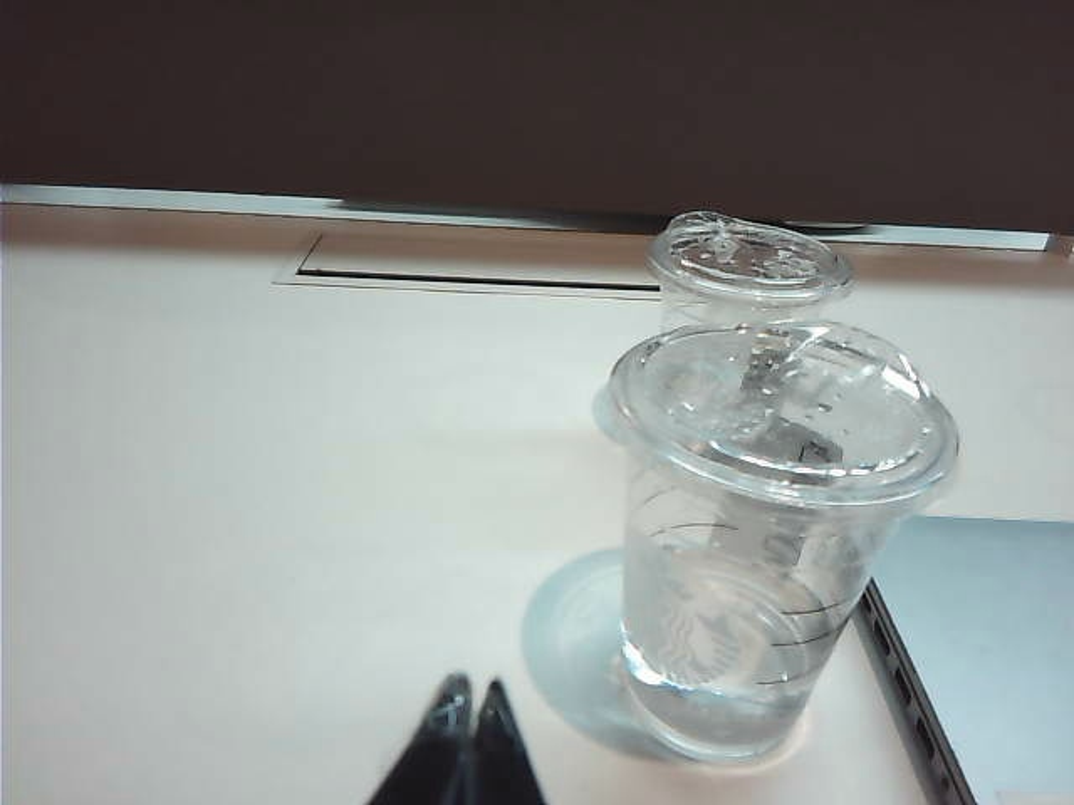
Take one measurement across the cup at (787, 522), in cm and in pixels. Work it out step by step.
True span ≈ 12.3 cm
Endpoints: (766, 325), (806, 702)
Span in the image = √((806 − 766)² + (702 − 325)²) = 379 px
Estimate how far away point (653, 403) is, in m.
0.21
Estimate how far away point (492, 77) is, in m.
0.64
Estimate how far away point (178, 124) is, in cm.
65.7
